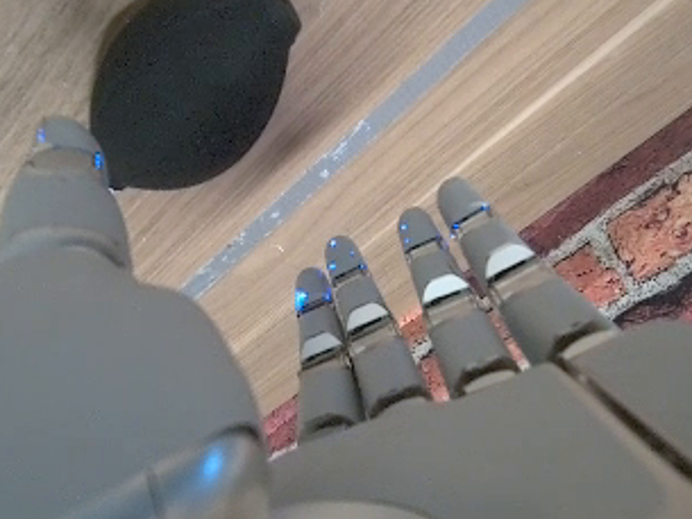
- Which is nearer in depth, pixel x=148, y=146 or pixel x=636, y=259?
- Pixel x=148, y=146
- Which is nearer in depth, pixel x=150, y=107 or pixel x=613, y=148?
- Pixel x=150, y=107
- Which is nearer in depth, pixel x=307, y=91 or pixel x=581, y=16?
- Pixel x=307, y=91
- Tell me the distance from the camera to pixel x=575, y=207. Roughly is fine.
- 0.47 m
